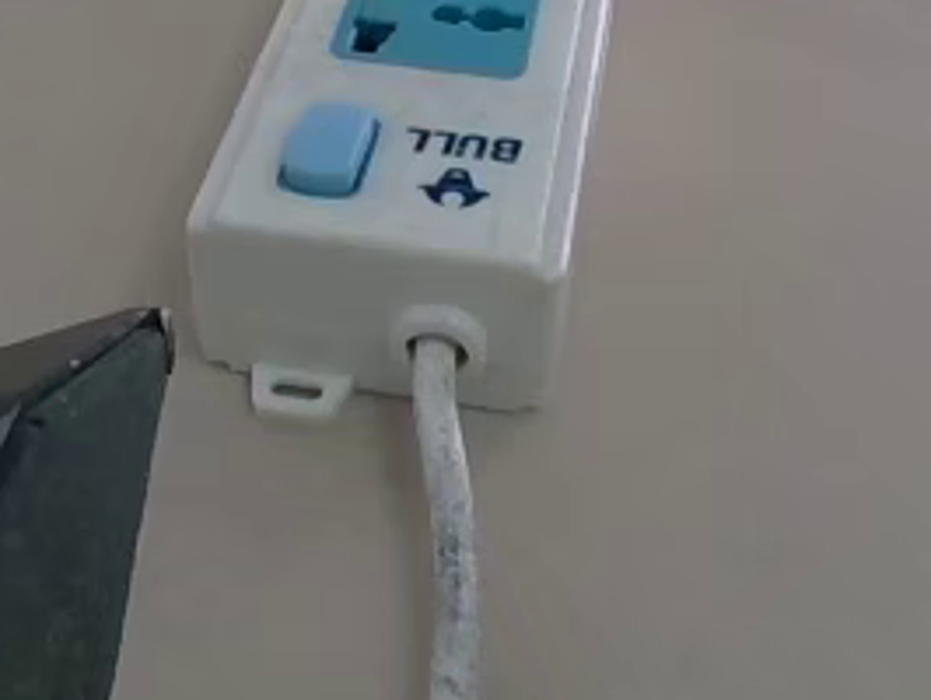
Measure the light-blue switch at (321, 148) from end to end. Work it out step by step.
Real size ≈ 1.2 cm
Endpoints: (289, 140), (370, 160)
Size in pixels = √((370 - 289)² + (160 - 140)²) = 83 px
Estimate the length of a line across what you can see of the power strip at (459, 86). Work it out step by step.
Real size ≈ 5.4 cm
Endpoints: (261, 56), (593, 107)
Size in pixels = √((593 - 261)² + (107 - 56)²) = 336 px
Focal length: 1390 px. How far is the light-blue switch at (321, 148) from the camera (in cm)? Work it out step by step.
Distance = focal length · real size / size in pixels = 1390 · 1.2 / 83 = 20.1 cm
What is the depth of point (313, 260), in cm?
19.8
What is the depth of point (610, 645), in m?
0.192
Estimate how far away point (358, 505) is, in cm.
20.7
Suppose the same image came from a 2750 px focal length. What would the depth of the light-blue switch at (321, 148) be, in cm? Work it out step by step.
Distance = focal length · real size / size in pixels = 2750 · 1.2 / 83 = 39.8 cm
